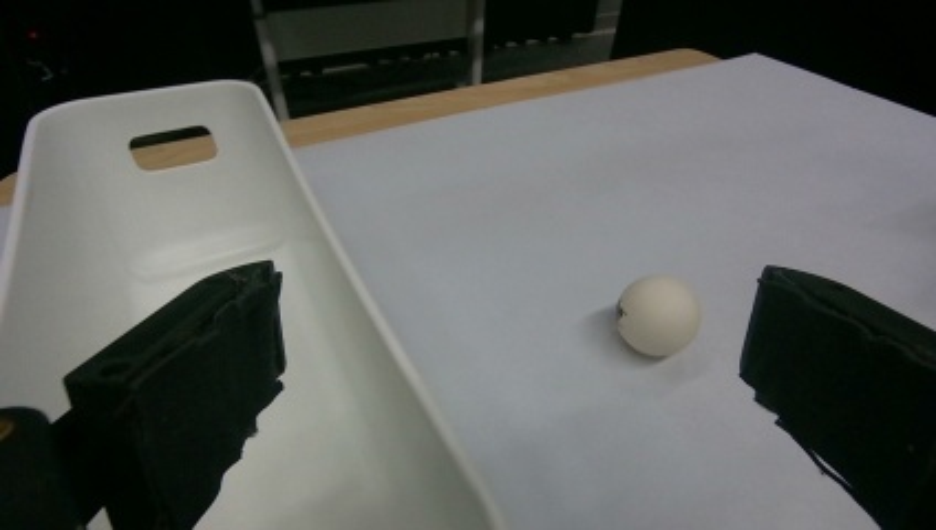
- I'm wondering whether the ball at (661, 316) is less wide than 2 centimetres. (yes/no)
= No.
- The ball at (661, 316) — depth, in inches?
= 8.9
